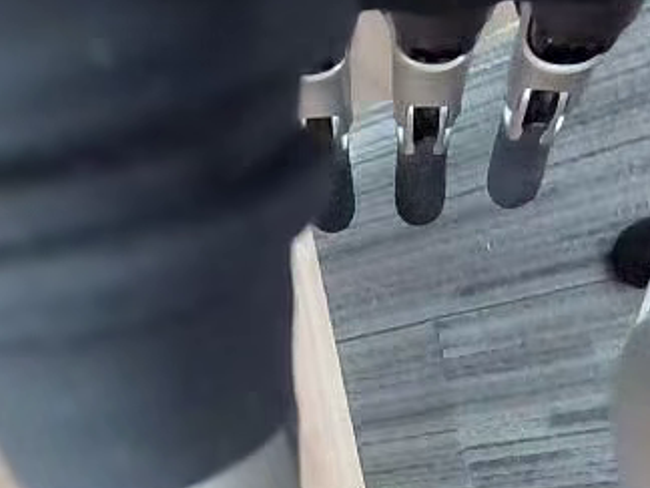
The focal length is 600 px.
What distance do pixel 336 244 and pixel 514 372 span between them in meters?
0.24

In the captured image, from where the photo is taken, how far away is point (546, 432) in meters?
0.58

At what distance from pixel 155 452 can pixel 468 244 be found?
2.003 feet

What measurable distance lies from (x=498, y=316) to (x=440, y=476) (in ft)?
0.60

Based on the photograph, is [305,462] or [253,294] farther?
[305,462]

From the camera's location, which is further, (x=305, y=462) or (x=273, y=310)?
(x=305, y=462)

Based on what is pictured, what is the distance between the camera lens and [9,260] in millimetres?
46

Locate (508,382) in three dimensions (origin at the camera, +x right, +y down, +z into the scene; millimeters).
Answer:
(188, 141, 604)

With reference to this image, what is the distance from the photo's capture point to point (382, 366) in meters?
0.66

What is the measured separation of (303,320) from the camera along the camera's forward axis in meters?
0.66

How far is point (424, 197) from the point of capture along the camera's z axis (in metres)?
0.19

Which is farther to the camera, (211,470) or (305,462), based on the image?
(305,462)

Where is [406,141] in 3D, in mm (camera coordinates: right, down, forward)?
(21, -26, 164)

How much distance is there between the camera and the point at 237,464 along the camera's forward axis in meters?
0.05

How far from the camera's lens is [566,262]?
0.60m

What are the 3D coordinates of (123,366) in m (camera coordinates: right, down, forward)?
(-0.016, 0.009, 0.047)

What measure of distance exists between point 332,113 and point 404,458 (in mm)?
580

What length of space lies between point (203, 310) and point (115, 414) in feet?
0.04

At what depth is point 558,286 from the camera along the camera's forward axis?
597mm

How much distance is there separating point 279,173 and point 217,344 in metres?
0.02

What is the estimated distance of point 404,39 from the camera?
122mm
